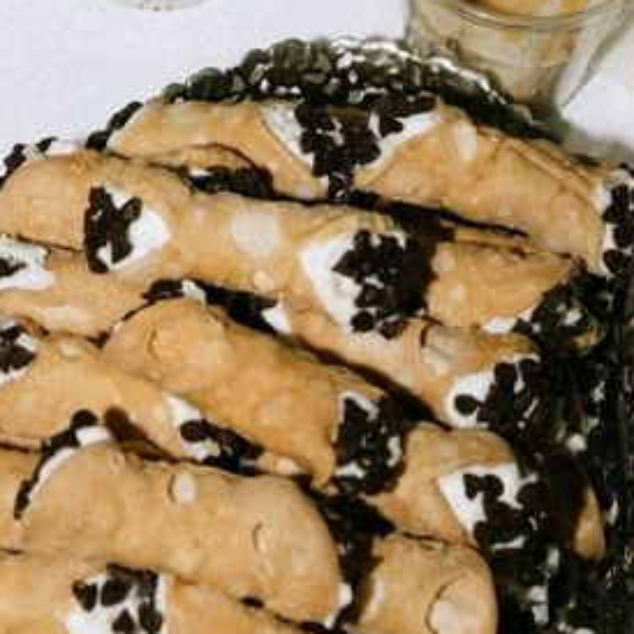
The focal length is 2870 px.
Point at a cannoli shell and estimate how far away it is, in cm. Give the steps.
Location: (188, 524)
Endpoints: (35, 482), (338, 568)
Span in pixels = sqrt((338 - 35)^2 + (568 - 482)^2) = 315 px
Real span: about 8.6 cm
Distance from the camera = focal length * real span / span in pixels = 2870 * 8.6 / 315 = 78.4 cm
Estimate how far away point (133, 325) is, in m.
0.821
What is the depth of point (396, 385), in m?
0.828
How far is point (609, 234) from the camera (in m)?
0.850
